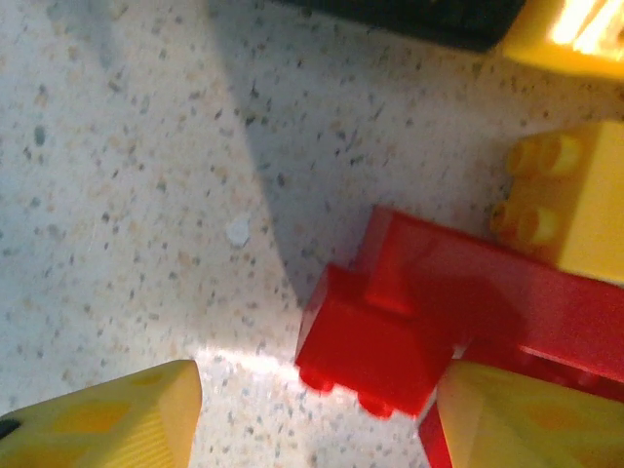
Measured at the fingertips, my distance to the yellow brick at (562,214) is 66mm.
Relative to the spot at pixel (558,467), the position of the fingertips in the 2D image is higher.
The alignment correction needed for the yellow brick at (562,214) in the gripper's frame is 52mm right and 41mm up.
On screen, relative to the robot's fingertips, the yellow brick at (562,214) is higher.
